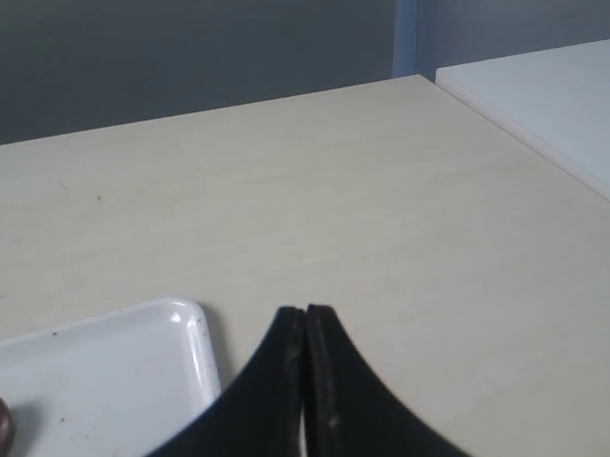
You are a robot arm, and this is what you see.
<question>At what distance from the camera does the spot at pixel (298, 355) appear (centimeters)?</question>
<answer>9.3</answer>
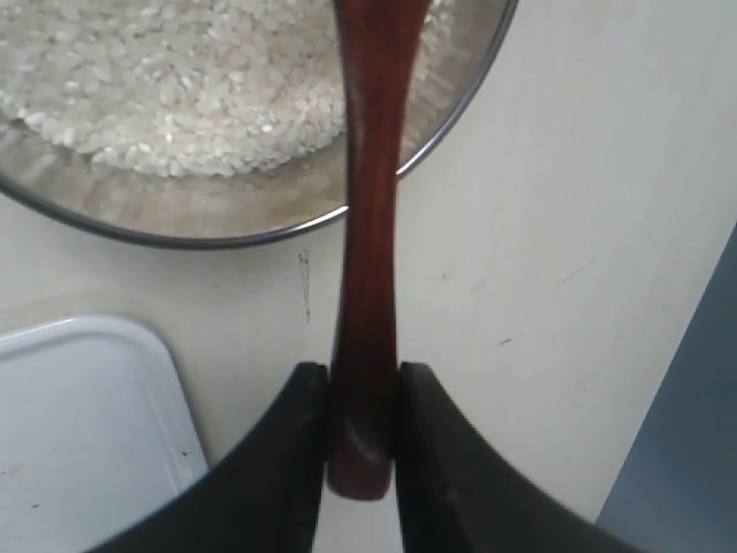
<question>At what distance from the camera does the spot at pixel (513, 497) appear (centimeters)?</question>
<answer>7.1</answer>
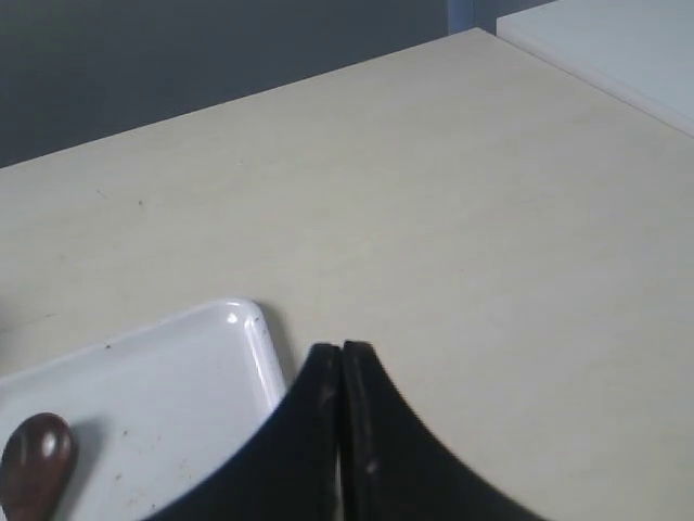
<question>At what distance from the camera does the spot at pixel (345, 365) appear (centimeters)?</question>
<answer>10.2</answer>
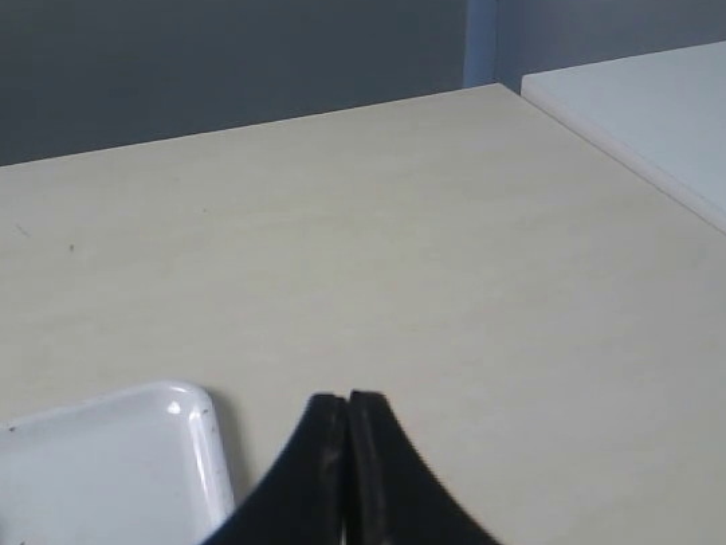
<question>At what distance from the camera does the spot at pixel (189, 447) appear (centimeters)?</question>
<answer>33.6</answer>
